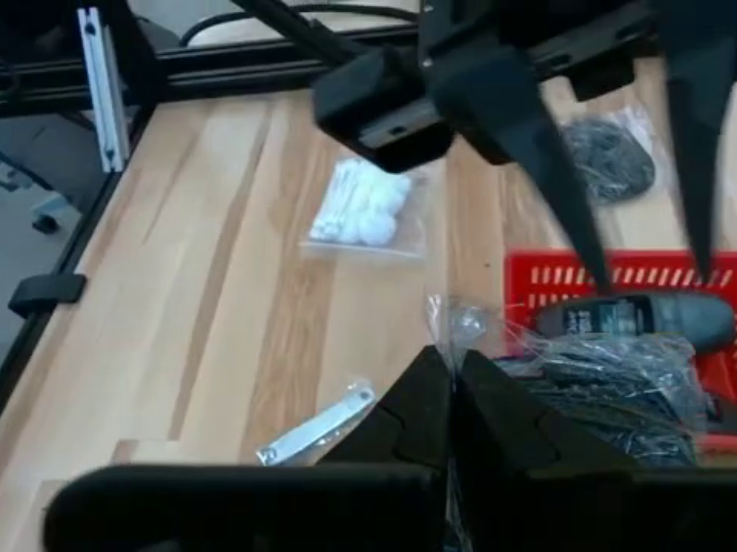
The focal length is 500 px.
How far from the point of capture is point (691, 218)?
4.75 inches

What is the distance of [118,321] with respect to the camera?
401mm

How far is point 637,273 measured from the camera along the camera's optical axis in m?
0.293

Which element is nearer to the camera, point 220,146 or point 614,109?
point 614,109

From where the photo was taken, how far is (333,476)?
35 millimetres

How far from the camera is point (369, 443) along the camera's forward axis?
6.3 centimetres

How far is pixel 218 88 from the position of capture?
1.824 ft

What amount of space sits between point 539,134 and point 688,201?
4.4cm

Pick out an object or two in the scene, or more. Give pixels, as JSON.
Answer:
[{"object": "clear crinkly wrapper", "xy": [619, 379]}]

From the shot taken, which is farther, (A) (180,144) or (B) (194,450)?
(A) (180,144)

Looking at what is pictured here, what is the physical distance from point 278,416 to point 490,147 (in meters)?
0.231

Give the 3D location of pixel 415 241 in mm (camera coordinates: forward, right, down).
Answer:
(390, 37, -27)

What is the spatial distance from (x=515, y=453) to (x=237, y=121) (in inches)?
20.59

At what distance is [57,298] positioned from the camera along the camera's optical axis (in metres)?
0.417

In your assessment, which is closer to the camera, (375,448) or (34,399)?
(375,448)

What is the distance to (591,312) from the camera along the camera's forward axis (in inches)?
11.52

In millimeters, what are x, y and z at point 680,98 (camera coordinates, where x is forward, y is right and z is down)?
(121, 80, -45)

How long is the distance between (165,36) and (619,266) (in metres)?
0.595
